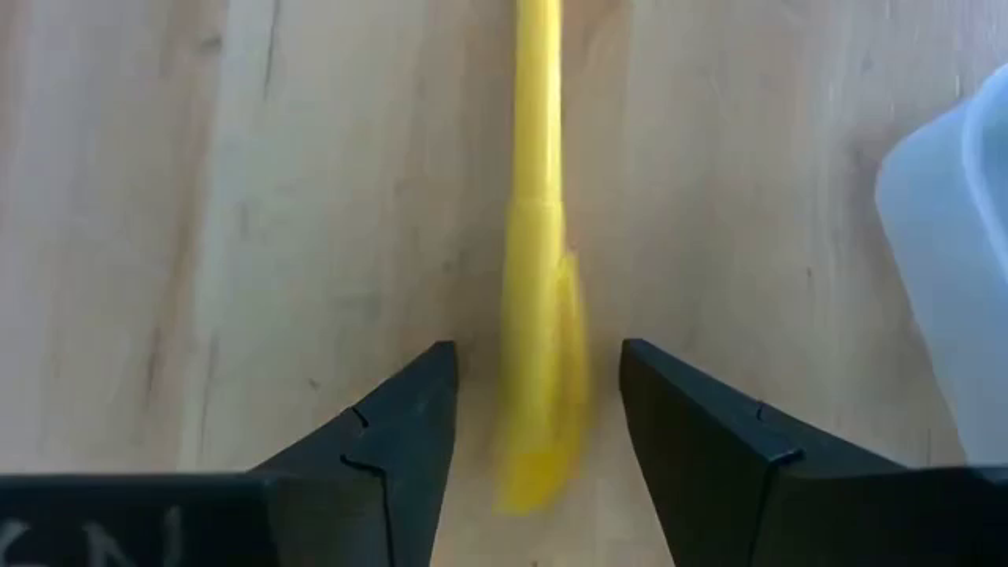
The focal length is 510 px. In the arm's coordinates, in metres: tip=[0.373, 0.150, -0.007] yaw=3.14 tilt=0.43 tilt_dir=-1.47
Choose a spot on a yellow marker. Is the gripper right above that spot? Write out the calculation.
Yellow marker: at (544, 369)
Going straight down, the gripper lands at: (551, 369)
Gap right in the picture ≈ -0.002 m
Gap up in the picture ≈ 0.001 m
Picture right, in the arm's axes = (cos(yaw), sin(yaw)) = (cos(3.14), sin(3.14)) = (-1.000, 0.002)
Picture up, in the arm's axes = (-sin(yaw), cos(yaw)) = (-0.002, -1.000)
Move = gap right × picture right + gap up × picture up = -0.002 × (-1.000, 0.002) + 0.001 × (-0.002, -1.000) = (0.002, -0.001) m
New position = tip + move = (0.373, 0.150) + (0.002, -0.001) = (0.375, 0.149) m
Distance to move = √(0.002² + (-0.001)²) = 0.002 m
Lined up (within 0.02 m)? 0.002 < 0.02, so yes
